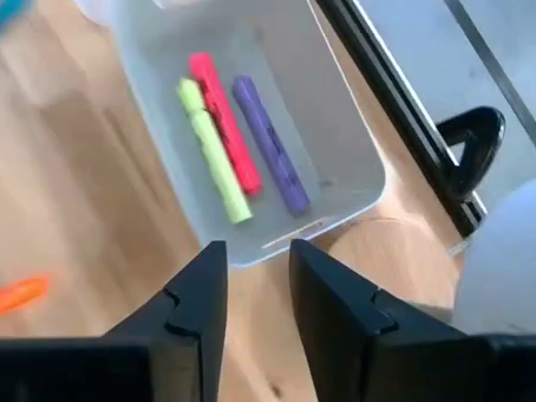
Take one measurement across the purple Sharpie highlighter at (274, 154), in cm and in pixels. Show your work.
True span ≈ 12.4 cm
Edges: (237, 76), (302, 211)
Span in pixels = √((302 - 237)² + (211 - 76)²) = 150 px
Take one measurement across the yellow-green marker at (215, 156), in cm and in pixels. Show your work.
True span ≈ 12.1 cm
Edges: (183, 78), (242, 220)
Span in pixels = √((242 - 183)² + (220 - 78)²) = 154 px
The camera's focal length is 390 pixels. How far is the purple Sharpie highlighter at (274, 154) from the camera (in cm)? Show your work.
Distance = focal length · true span / span in pixels = 390 · 12.4 / 150 = 32.2 cm
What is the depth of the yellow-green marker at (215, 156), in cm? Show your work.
Distance = focal length · true span / span in pixels = 390 · 12.1 / 154 = 30.6 cm
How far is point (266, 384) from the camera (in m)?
0.30
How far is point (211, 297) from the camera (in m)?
0.07
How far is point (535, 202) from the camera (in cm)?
15.9
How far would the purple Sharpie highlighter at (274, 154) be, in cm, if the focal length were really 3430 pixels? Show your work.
Distance = focal length · true span / span in pixels = 3430 · 12.4 / 150 = 283.5 cm
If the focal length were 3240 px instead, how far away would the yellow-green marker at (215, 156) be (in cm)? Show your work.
Distance = focal length · true span / span in pixels = 3240 · 12.1 / 154 = 254.6 cm
